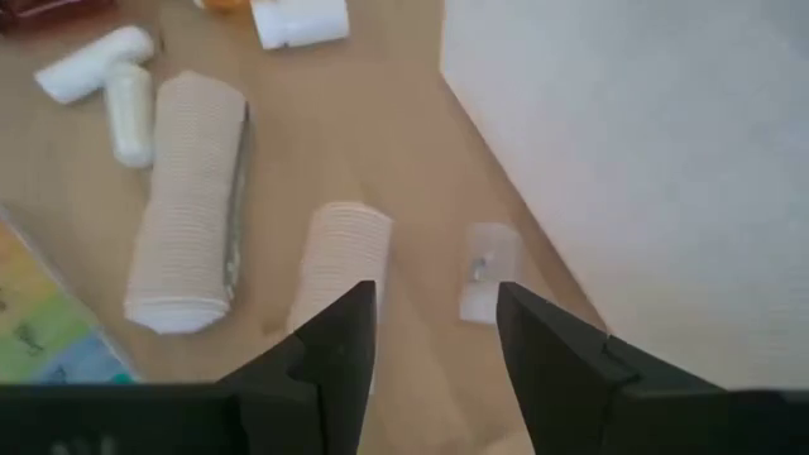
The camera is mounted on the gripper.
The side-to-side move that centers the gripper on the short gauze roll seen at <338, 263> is 5 cm left.
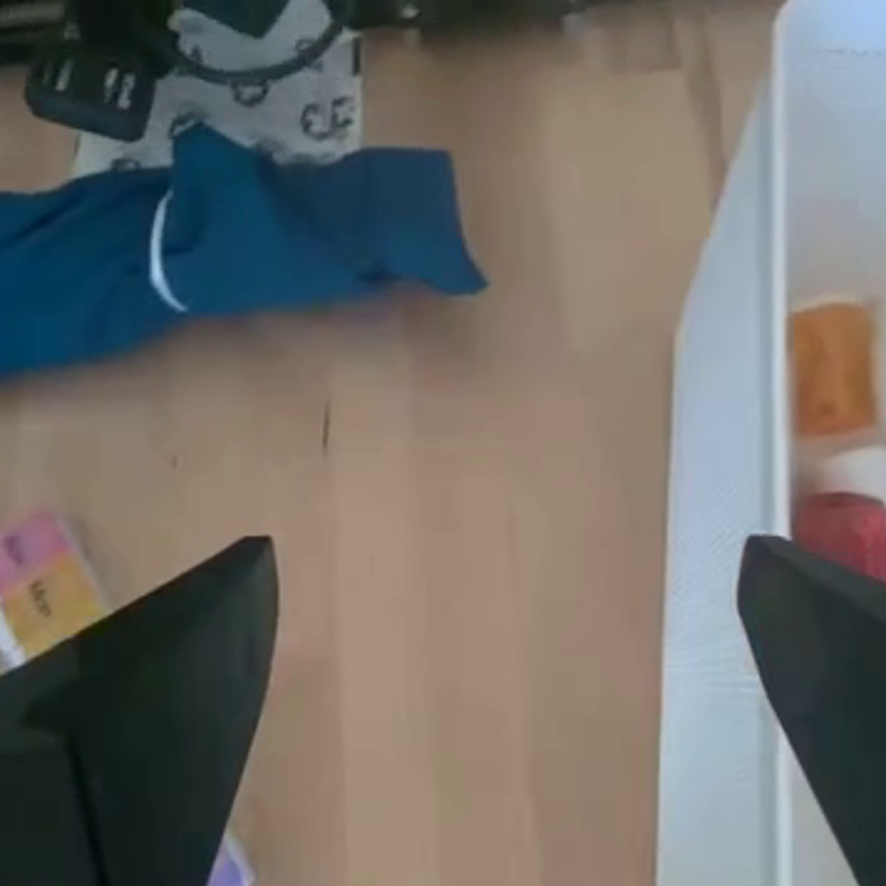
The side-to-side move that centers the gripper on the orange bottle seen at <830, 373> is 20 cm right.
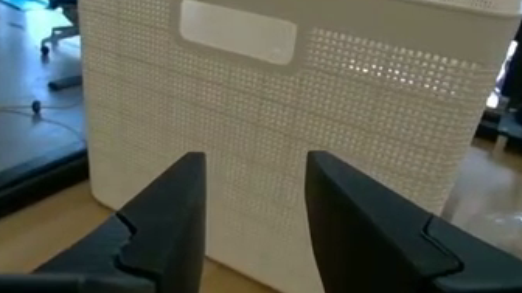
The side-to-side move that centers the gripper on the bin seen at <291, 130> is 4 cm right.
